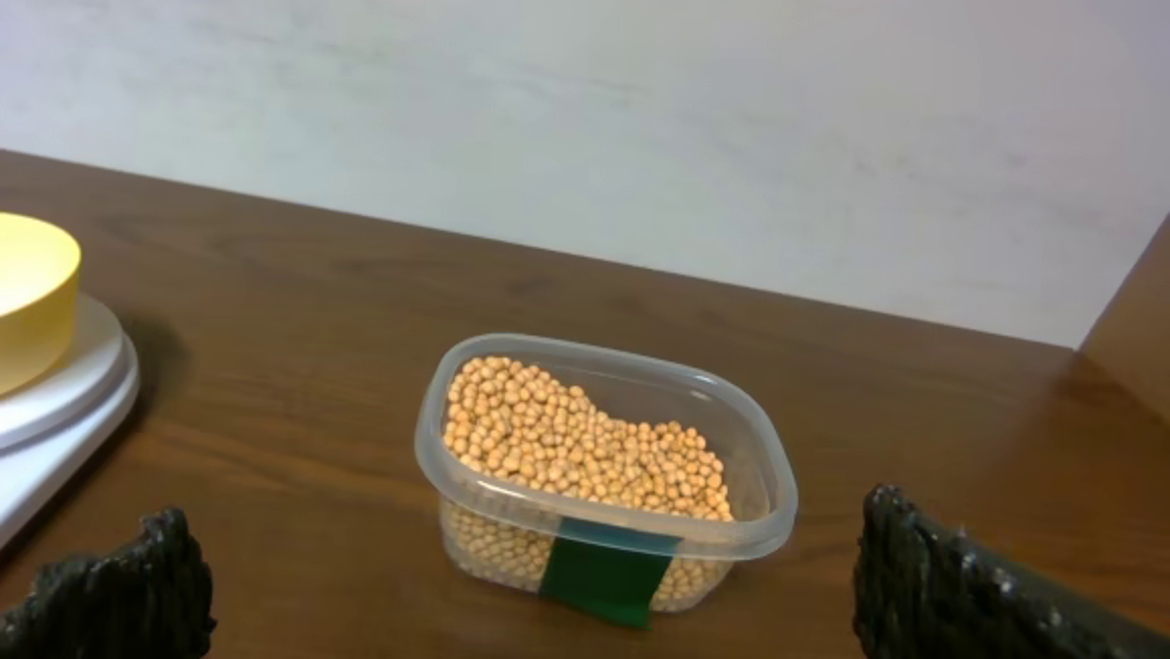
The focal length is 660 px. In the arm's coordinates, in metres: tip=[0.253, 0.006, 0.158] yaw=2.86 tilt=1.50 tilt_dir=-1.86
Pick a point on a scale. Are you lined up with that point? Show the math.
Scale: pixel (17, 443)
Spot straight below the gripper: below the picture
Error right in the picture: about -0.196 m
Error up in the picture: about 0.152 m
Picture right, in the arm's axes = (cos(yaw), sin(yaw)) = (cos(2.86), sin(2.86)) = (-0.961, 0.278)
Picture up, in the arm's axes = (-sin(yaw), cos(yaw)) = (-0.278, -0.961)
Move = error right * picture right + error up * picture up = -0.196 * (-0.961, 0.278) + 0.152 * (-0.278, -0.961) = (0.146, -0.201) m
New position = tip + move = (0.253, 0.006) + (0.146, -0.201) = (0.399, -0.195) m
Distance to move = sqrt(0.146^2 + (-0.201)^2) = 0.248 m
Lined up (within 0.02 m)? 0.248 >= 0.02, so no
